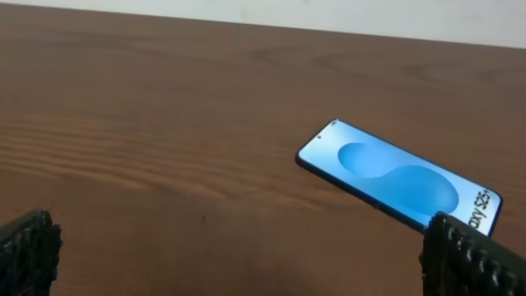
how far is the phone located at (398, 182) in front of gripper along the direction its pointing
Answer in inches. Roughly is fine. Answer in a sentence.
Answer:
Projected onto the approach axis, the distance from the fingertips to the phone located at (398, 182) comes to 8 inches.
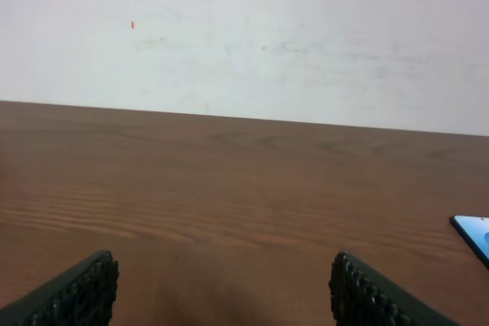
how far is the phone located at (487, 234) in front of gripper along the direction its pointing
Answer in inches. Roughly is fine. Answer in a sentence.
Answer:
Projected onto the approach axis, the distance from the fingertips to the phone located at (487, 234) comes to 8 inches.
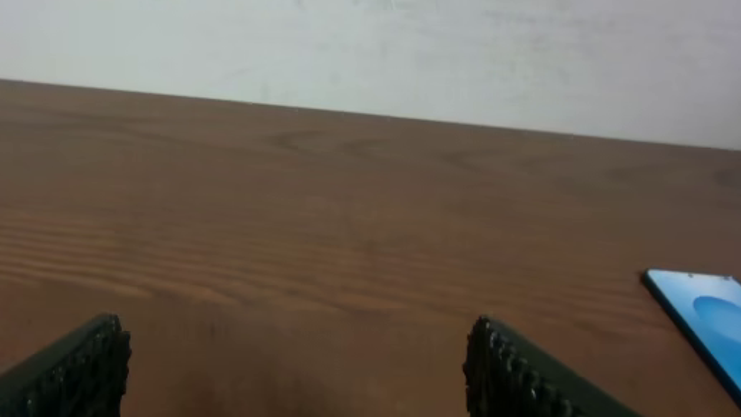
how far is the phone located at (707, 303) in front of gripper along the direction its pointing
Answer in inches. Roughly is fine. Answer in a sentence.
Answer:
Projected onto the approach axis, the distance from the fingertips to the phone located at (707, 303) comes to 8 inches.
